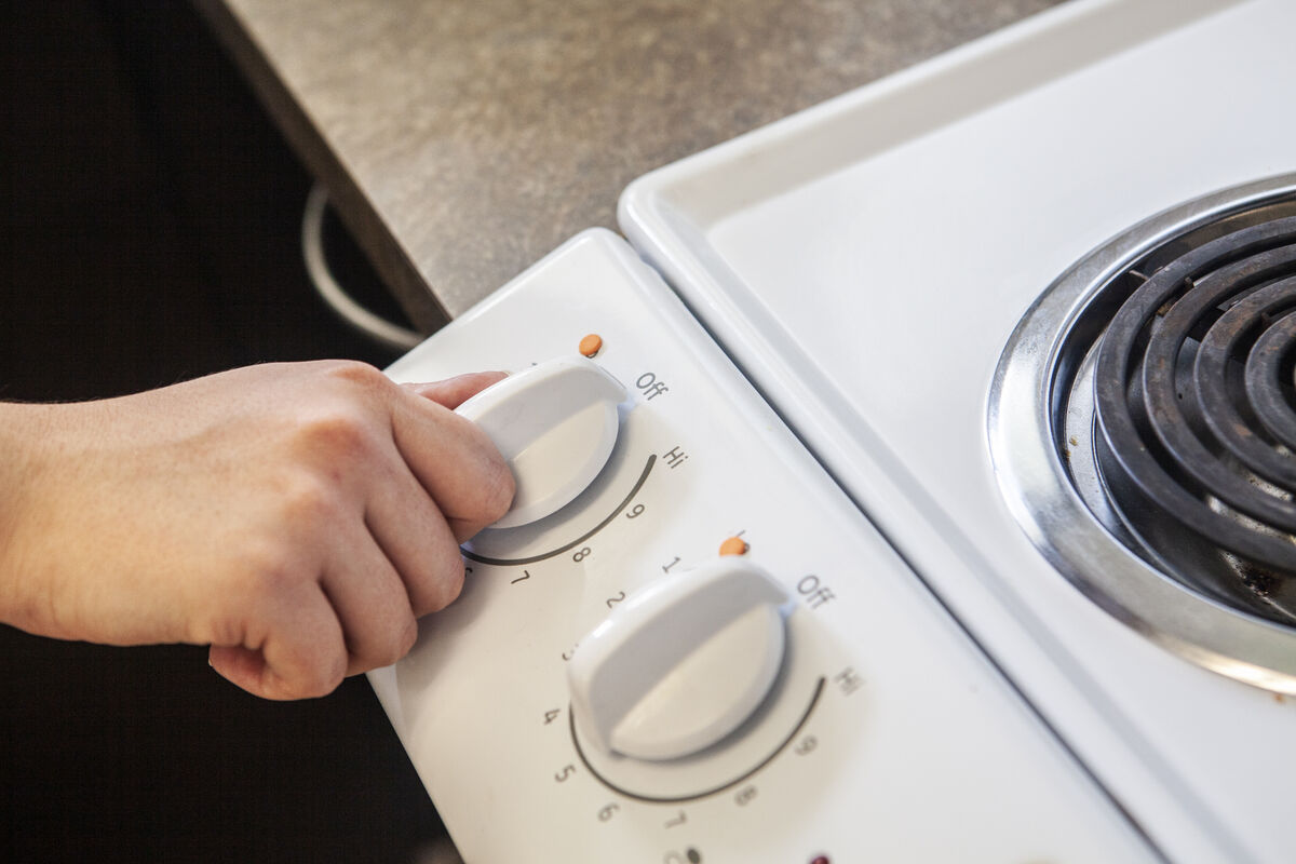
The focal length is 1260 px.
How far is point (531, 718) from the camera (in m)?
0.29
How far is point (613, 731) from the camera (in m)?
0.27
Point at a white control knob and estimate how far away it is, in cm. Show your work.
Pixel: (679, 661)
Edges: (581, 731), (780, 589)
Size in pixels = sqrt((780 - 581)**2 + (731 - 589)**2) = 244 px
True size ~ 5.3 cm
Depth = focal length * true size / size in pixels = 1260 * 5.3 / 244 = 27.4 cm
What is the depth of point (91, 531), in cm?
29.8
